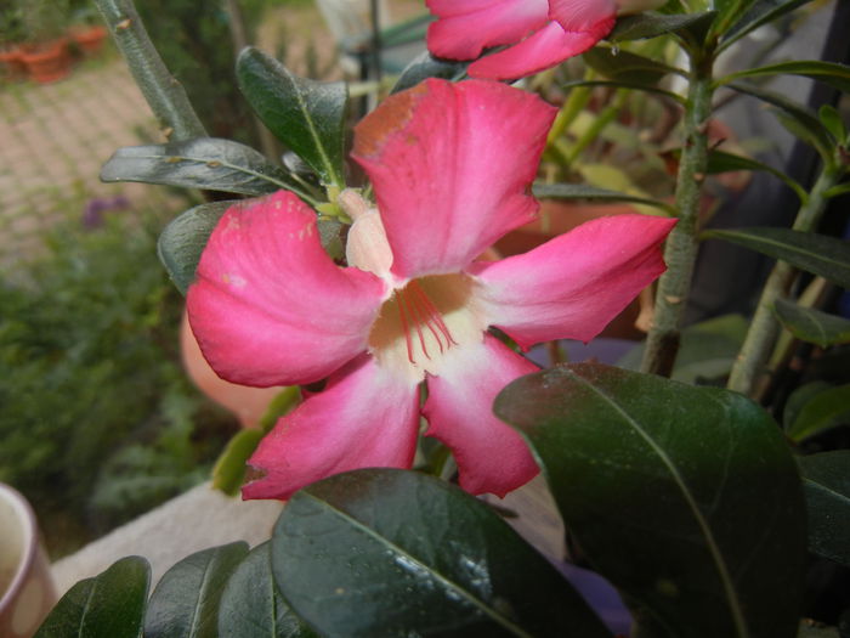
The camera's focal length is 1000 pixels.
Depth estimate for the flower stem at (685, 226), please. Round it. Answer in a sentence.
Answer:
The photo places the flower stem at (685, 226) at a depth of 18 cm.
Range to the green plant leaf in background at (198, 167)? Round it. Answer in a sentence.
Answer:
The green plant leaf in background at (198, 167) appears at a camera distance of 16 cm.
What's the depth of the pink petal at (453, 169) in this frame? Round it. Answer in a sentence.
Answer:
The pink petal at (453, 169) is at a depth of 13 cm.
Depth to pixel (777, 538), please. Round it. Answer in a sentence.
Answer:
Seen from the camera, pixel (777, 538) lies at a depth of 13 cm.
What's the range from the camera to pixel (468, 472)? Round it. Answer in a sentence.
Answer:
Seen from the camera, pixel (468, 472) lies at a depth of 15 cm.
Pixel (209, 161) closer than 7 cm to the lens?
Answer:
no
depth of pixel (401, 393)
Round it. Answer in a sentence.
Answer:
From where the picture was taken, pixel (401, 393) is about 15 cm away.
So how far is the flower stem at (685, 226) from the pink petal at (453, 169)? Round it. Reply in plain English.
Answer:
Straight-line distance, the flower stem at (685, 226) to the pink petal at (453, 169): 6 cm.
